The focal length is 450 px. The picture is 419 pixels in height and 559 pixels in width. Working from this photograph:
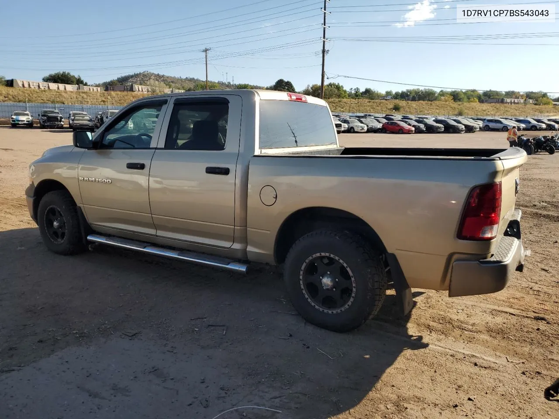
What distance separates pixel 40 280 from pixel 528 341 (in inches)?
187

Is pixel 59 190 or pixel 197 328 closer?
pixel 197 328

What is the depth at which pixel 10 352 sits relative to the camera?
3.38m

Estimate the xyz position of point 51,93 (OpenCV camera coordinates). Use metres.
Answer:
(-35.31, -17.98, 69.25)

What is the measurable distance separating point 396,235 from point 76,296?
318cm

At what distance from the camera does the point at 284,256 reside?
13.8 feet

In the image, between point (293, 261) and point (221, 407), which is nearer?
point (221, 407)

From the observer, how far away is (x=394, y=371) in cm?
321

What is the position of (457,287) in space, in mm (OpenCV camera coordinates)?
(1258, 553, 3150)

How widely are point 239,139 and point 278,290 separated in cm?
164

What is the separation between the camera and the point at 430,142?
106 feet

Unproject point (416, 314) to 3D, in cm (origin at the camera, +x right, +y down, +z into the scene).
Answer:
(127, 98, 415)

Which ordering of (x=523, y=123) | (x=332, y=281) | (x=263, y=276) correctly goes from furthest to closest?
(x=523, y=123), (x=263, y=276), (x=332, y=281)

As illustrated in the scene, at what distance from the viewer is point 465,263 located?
3.09 metres

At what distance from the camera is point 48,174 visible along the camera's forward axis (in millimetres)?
5551

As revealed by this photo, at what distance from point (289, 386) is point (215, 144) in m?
2.31

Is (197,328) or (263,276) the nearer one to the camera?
(197,328)

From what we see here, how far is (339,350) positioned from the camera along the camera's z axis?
11.4 ft

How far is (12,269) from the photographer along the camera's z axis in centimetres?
513

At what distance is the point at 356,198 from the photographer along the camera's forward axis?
11.2 ft

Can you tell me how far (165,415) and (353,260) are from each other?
1709 millimetres

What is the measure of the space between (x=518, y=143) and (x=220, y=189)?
21588 mm

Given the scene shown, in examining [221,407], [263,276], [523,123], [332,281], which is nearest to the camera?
[221,407]
